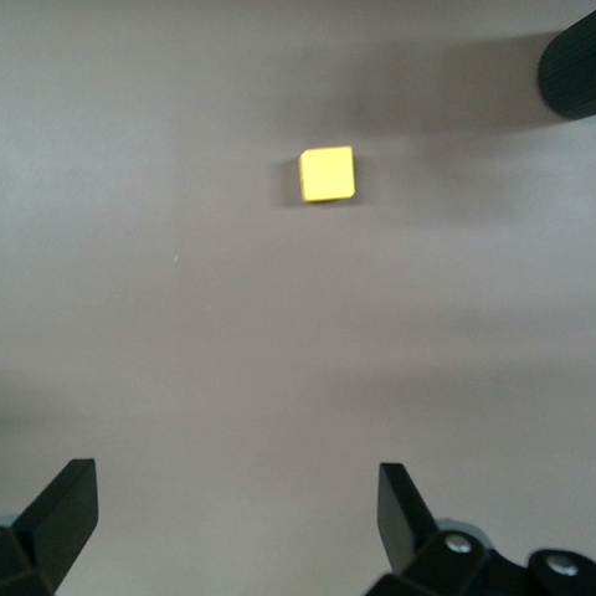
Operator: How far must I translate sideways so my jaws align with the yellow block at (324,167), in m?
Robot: 0.065 meters right
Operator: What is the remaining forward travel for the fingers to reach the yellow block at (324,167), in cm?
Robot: 33.8 centimeters
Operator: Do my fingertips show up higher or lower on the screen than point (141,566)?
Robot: higher
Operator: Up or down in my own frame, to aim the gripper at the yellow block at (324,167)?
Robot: up
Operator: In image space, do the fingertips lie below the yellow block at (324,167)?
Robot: yes
